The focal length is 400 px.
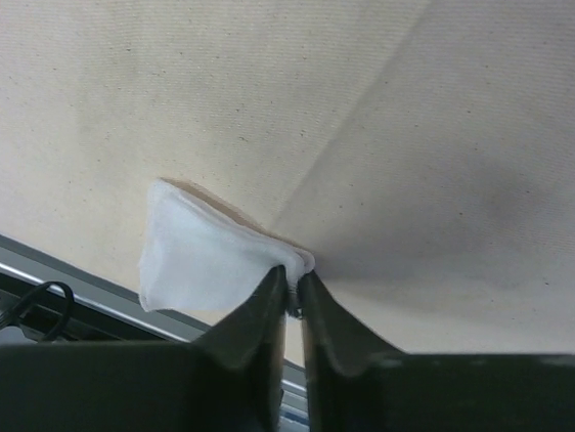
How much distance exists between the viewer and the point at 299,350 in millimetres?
204

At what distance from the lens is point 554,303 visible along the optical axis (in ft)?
0.415

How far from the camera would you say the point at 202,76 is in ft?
0.322

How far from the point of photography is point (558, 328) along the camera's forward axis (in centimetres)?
13.5

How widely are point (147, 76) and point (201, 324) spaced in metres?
0.154

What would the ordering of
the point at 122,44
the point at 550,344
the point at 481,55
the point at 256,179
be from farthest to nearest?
the point at 550,344 > the point at 256,179 > the point at 122,44 > the point at 481,55

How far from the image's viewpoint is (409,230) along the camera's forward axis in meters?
0.119

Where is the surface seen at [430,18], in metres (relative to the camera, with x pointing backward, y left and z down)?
(-0.075, -0.027, -0.037)

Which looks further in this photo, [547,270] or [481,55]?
[547,270]

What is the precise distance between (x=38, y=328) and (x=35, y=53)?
22.9 centimetres

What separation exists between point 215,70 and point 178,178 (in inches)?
1.74

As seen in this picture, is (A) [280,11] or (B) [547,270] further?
(B) [547,270]

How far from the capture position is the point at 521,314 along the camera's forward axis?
13.5 cm

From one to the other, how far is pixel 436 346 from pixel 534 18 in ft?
0.438

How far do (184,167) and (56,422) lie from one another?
10.0 centimetres

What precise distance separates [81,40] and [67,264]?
0.148 meters

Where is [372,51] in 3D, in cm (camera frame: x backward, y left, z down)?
(-8.2, -1.7, -3.3)

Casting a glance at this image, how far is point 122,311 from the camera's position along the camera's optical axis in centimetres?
24.1

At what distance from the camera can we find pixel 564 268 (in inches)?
4.47

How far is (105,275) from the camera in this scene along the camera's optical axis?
0.661ft

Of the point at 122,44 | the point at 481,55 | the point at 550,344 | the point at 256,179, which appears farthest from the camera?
the point at 550,344

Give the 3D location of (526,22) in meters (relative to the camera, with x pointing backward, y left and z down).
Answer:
(-0.071, -0.042, -0.034)

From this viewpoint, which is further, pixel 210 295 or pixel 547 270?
pixel 210 295
